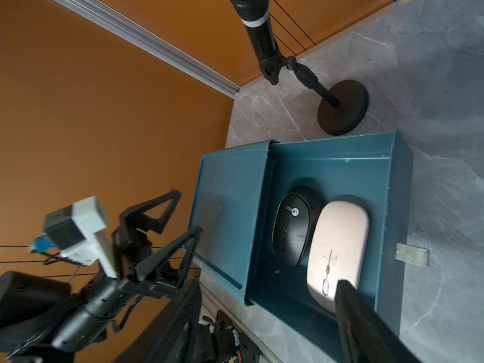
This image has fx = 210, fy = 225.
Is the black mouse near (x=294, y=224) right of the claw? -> Yes
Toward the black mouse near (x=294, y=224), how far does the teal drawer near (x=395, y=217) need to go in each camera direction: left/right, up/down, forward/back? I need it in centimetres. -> Left by 7.5 centimetres / down by 2.5 centimetres / forward by 8.7 centimetres
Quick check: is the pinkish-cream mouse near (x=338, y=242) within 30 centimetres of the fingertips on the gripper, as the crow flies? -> Yes
